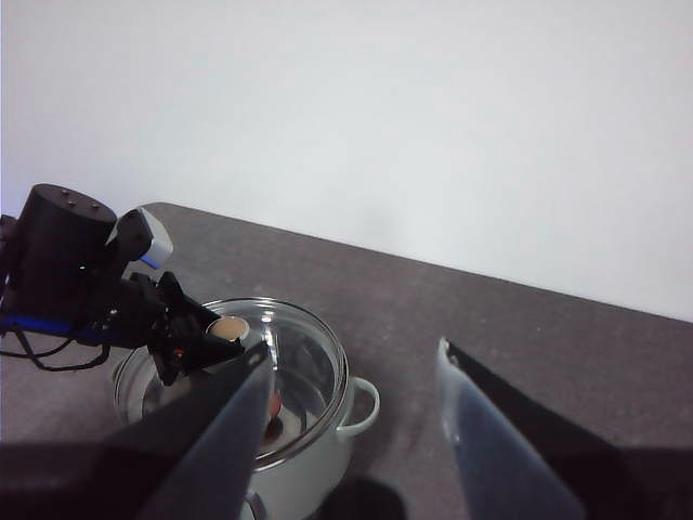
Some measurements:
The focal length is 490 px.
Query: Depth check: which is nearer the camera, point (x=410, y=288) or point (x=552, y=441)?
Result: Point (x=552, y=441)
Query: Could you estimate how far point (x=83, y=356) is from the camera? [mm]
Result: About 737 mm
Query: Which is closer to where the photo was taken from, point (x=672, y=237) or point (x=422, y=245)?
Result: Point (x=672, y=237)
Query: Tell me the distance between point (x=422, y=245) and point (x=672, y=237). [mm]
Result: About 398 mm
